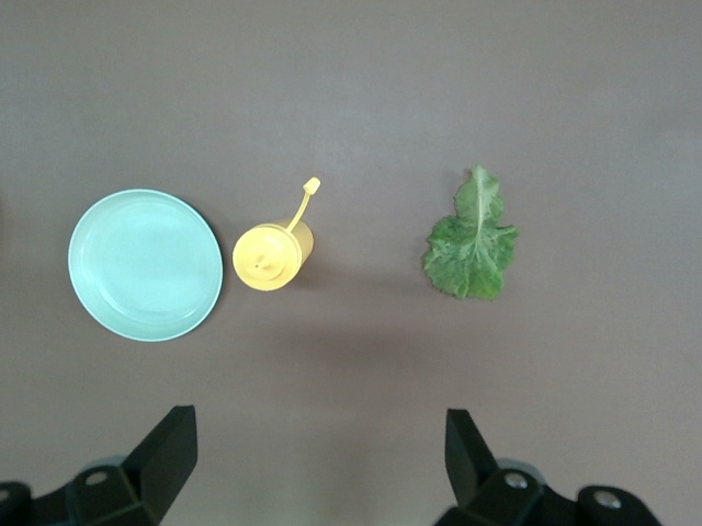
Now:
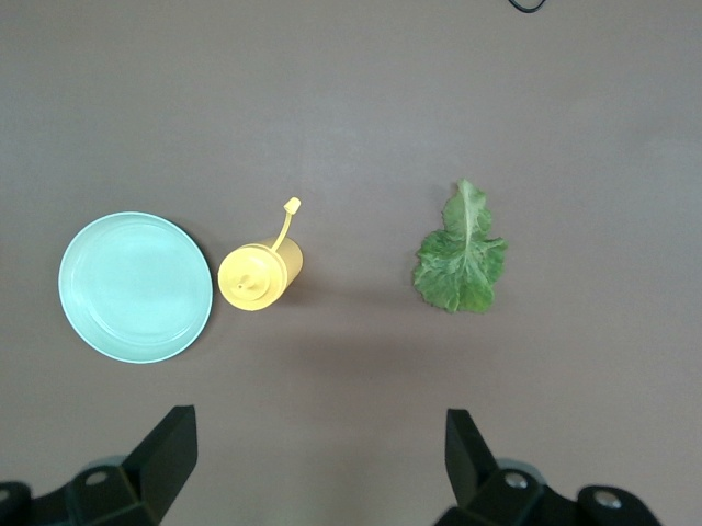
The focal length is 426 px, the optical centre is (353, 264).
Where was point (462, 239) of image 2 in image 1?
[473, 225]
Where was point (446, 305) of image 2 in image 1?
[456, 291]
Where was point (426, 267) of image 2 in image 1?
[436, 253]
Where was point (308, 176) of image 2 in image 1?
[321, 158]
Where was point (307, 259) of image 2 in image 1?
[318, 241]
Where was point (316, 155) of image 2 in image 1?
[329, 136]
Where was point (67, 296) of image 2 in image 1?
[76, 272]
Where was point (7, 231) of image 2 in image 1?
[16, 206]
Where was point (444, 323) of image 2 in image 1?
[452, 309]
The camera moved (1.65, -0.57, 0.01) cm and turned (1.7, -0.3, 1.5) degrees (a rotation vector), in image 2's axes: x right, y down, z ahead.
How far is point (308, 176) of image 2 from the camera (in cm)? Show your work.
Match in image 1: (321, 158)
Lens distortion: small
Corrected for the turn = (321, 158) rotated by (-1.7, 0.3, -1.5) degrees = (321, 172)
Shift in x = 321 - 308 = 13 px
Pixels from centre = 321 - 353 = -32 px
Depth = (focal length · move right - pixels from centre · move ahead) / shift = (426 · 1.65 - (-32) · 0.01) / 13 = (702.9 - (-0.32)) / 13 = 703.22 / 13 = 54.1 cm
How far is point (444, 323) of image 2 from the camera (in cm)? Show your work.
Match in image 1: (452, 309)
Lens distortion: small
Corrected for the turn = (452, 309) rotated by (-1.7, 0.3, -1.5) degrees = (456, 319)
Shift in x = 456 - 444 = 12 px
Pixels from centre = 456 - 353 = 103 px
Depth = (focal length · move right - pixels from centre · move ahead) / shift = (426 · 1.65 - 103 · 0.01) / 12 = (702.9 - 1.03) / 12 = 701.87 / 12 = 58.5 cm
